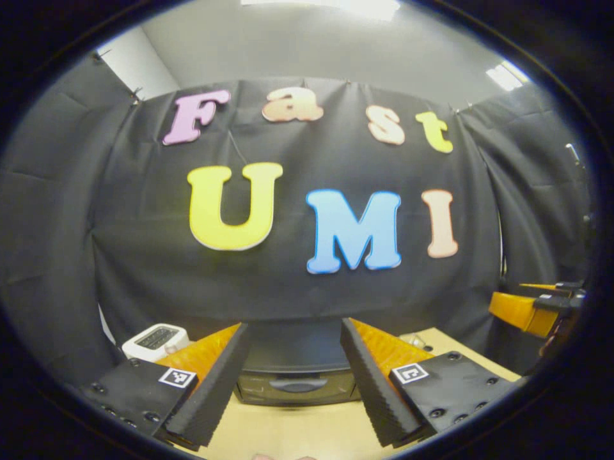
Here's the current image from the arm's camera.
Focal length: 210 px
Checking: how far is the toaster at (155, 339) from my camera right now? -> I'd say 384 mm.
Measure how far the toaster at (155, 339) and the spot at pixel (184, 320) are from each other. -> They're about 281 mm apart.
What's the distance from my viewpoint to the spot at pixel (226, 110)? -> Its depth is about 640 mm.
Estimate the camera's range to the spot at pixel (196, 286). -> Depth: 656 mm.
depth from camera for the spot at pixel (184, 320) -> The camera is 650 mm from the spot at pixel (184, 320).
